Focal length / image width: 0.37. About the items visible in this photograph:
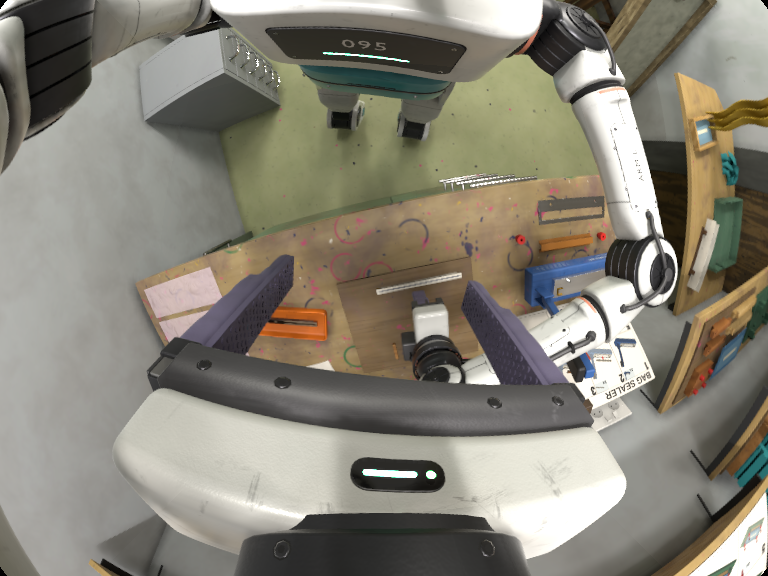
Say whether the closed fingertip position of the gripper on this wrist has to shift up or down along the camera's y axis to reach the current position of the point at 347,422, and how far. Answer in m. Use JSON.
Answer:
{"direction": "down", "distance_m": 0.035}

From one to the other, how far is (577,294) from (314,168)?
1.319 m

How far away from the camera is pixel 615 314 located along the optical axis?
0.803ft

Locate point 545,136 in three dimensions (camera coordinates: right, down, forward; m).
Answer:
(0.925, -0.868, 1.298)

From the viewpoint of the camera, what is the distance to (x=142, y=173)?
0.724 metres

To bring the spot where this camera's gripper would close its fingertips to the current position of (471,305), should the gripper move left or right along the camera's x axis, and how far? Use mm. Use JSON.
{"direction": "right", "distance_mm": 64}

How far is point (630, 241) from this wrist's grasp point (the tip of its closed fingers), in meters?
0.307

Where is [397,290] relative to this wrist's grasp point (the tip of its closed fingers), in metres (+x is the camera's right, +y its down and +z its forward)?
(0.034, 0.010, 0.447)

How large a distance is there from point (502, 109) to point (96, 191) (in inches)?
71.52

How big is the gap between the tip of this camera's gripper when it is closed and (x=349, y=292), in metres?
0.468

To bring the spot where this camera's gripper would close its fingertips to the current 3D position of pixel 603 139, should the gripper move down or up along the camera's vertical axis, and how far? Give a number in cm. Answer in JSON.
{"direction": "up", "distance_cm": 16.4}

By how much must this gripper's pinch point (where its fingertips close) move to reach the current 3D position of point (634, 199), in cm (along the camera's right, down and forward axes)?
(28.2, -9.5, 1.4)

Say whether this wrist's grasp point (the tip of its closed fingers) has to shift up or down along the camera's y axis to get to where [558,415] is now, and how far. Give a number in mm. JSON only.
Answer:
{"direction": "down", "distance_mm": 42}

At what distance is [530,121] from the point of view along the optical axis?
1.269m

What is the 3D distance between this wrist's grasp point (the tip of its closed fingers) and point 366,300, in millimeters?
472

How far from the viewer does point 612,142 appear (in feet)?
0.714

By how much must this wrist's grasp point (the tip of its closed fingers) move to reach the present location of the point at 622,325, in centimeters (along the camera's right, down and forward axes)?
(27.8, 4.7, 4.0)

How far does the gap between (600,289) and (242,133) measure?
1.683m

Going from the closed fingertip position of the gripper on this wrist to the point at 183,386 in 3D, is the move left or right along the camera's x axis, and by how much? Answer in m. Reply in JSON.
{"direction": "left", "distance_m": 0.049}

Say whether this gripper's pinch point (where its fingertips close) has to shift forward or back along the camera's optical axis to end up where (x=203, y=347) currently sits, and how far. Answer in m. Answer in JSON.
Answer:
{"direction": "back", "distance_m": 0.135}
